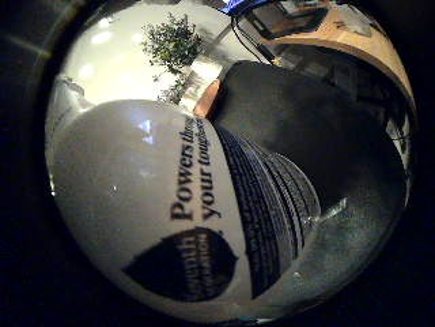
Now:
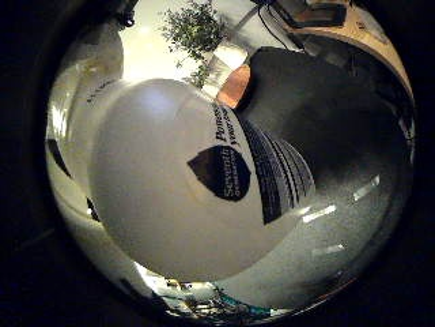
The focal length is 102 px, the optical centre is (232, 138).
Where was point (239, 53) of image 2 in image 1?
[215, 68]
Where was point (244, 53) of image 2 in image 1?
[218, 68]
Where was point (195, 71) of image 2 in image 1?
[172, 85]
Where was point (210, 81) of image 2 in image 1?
[189, 93]
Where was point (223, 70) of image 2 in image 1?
[201, 83]
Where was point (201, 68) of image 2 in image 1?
[179, 82]
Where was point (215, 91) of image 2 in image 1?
[193, 104]
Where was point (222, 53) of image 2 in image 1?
[198, 68]
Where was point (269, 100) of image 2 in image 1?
[232, 113]
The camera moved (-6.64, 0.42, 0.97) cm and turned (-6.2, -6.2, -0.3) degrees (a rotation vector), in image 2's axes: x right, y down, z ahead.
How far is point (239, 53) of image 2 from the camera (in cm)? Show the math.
Match in image 1: (215, 68)
Lens distortion: too large to triangulate
Depth by eye ≈ 34.1 cm
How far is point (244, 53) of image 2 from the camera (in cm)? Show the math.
Match in image 1: (218, 68)
Lens distortion: too large to triangulate
Depth by eye ≈ 34.8 cm
